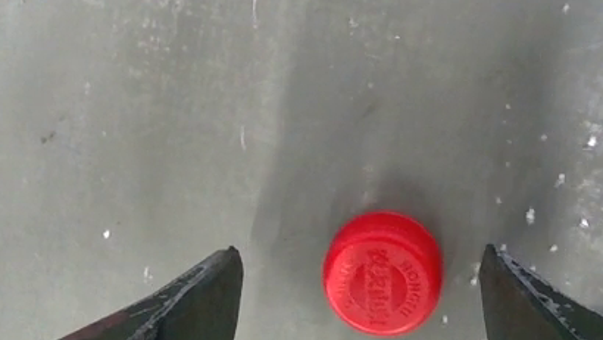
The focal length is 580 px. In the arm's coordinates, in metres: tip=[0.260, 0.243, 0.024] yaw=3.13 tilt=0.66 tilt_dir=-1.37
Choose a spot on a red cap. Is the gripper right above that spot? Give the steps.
Red cap: at (384, 256)
Where the gripper would land: (362, 262)
Offset right in the image ≈ 0.006 m
Offset up in the image ≈ 0.002 m
Image right, in the arm's axes = (cos(yaw), sin(yaw)) = (cos(3.13), sin(3.13)) = (-1.000, 0.012)
Image up, in the arm's axes = (-sin(yaw), cos(yaw)) = (-0.012, -1.000)
Move = offset right × image right + offset up × image up = 0.006 × (-1.000, 0.012) + 0.002 × (-0.012, -1.000) = (-0.006, -0.002) m
New position = tip + move = (0.260, 0.243) + (-0.006, -0.002) = (0.254, 0.241) m
Distance to move = √((-0.006)² + (-0.002)²) = 0.006 m
Lined up (within 0.02 m)? 0.006 < 0.02, so yes
